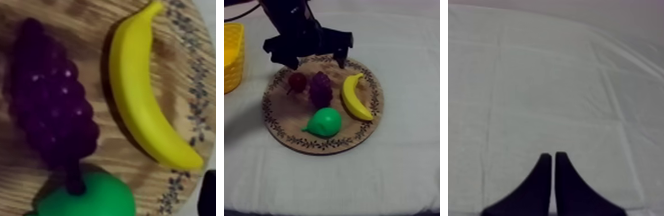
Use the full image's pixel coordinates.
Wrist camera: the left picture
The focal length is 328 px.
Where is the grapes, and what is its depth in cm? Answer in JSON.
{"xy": [49, 104], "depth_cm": 22.9}
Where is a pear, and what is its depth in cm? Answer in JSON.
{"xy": [88, 208], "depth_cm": 24.0}
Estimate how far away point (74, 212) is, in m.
0.242
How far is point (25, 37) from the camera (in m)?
0.242
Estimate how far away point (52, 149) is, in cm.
23.1
